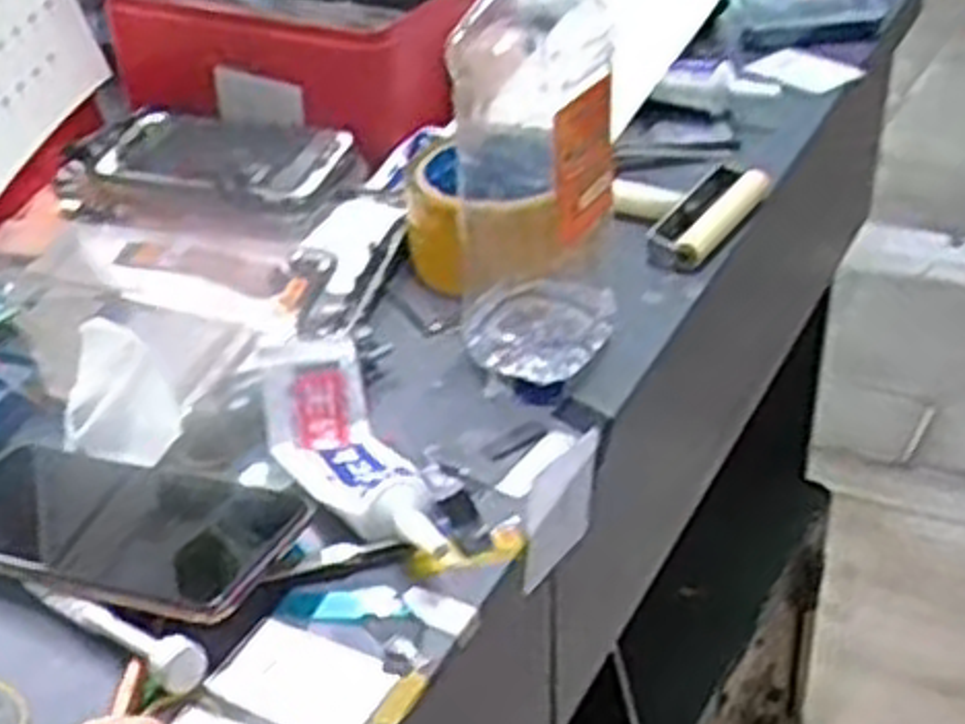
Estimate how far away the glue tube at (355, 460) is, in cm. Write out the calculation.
Opposite edges: (304, 339), (419, 551)
True size ~ 9.7 cm
Apparent size = sqrt((419 - 304)**2 + (551 - 339)**2) = 241 px
Focal length ~ 1320 px
Depth = focal length * true size / apparent size = 1320 * 9.7 / 241 = 53.1 cm
